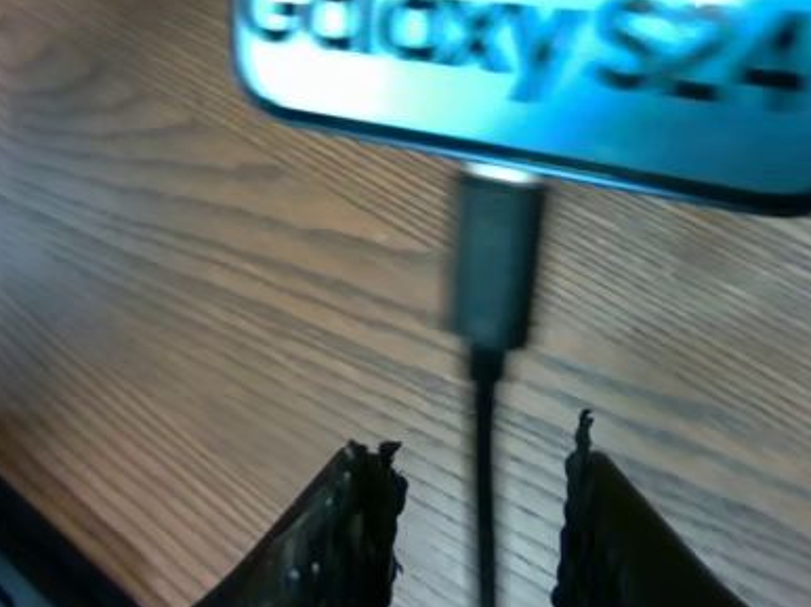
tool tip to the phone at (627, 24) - 6.4 cm
